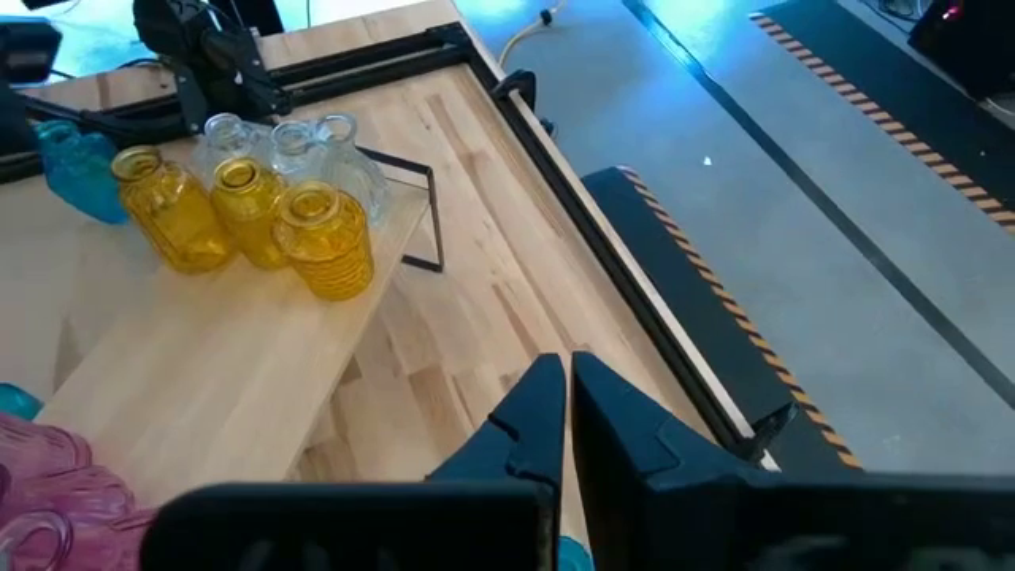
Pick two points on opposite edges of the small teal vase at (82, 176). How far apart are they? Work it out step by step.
Real size ≈ 10.3 cm
Edge pixels: (73, 123), (89, 214)
Size in the image = √((89 − 73)² + (214 − 123)²) = 92 px
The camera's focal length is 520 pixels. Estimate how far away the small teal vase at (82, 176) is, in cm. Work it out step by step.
Depth = focal length × real size / size in the image = 520 × 10.3 / 92 = 58.2 cm
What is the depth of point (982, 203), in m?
1.901
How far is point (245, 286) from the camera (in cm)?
45.4
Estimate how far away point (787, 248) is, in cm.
176.0
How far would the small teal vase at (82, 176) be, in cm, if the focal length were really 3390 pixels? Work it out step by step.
Depth = focal length × real size / size in the image = 3390 × 10.3 / 92 = 379.5 cm
